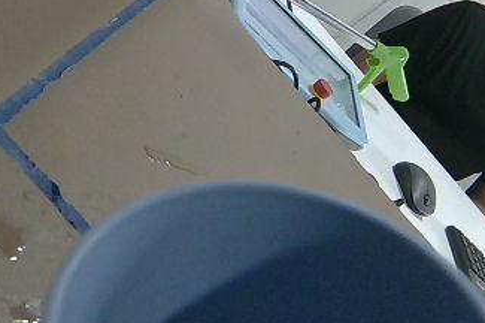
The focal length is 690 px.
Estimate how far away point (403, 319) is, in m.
0.160
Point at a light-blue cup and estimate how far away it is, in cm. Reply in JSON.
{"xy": [233, 302], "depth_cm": 17.7}
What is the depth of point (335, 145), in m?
0.707
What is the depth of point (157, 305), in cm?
17.0
